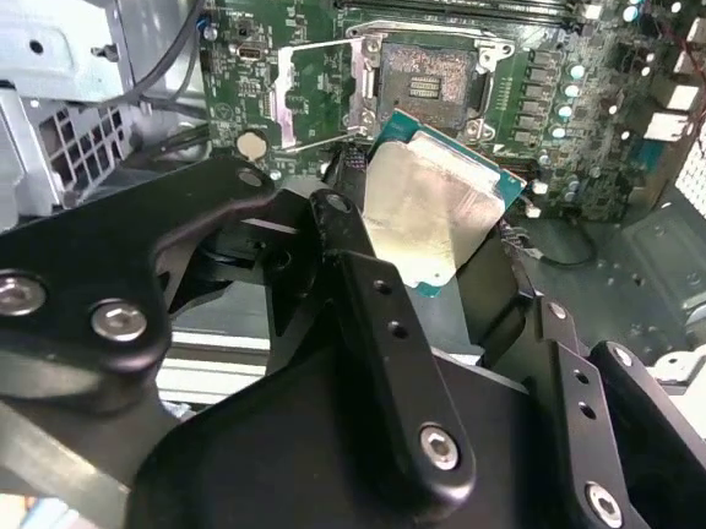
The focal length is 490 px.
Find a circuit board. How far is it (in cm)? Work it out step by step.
Position in the image: (530, 52)
Opposite edges: (205, 82), (693, 82)
Size in pixels = 693 - 205 = 488 px
Real size ~ 29.9 cm
Depth = focal length * real size / size in pixels = 490 * 29.9 / 488 = 30.0 cm
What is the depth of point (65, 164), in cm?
27.8
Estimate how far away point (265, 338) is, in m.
0.238
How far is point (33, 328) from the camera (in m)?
0.054
